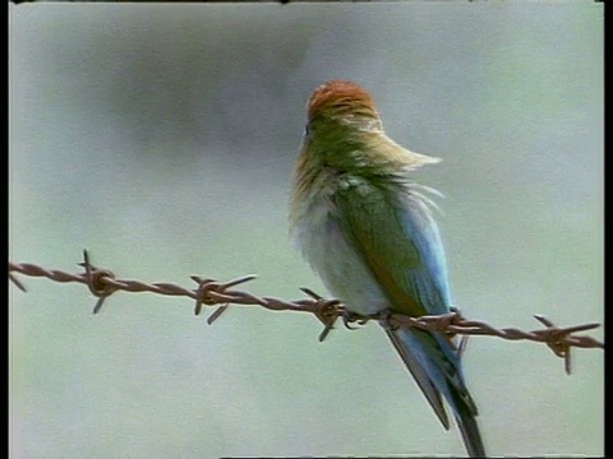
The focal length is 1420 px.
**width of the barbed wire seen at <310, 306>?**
2.2 cm.

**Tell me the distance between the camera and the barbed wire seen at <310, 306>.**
68.1 cm.

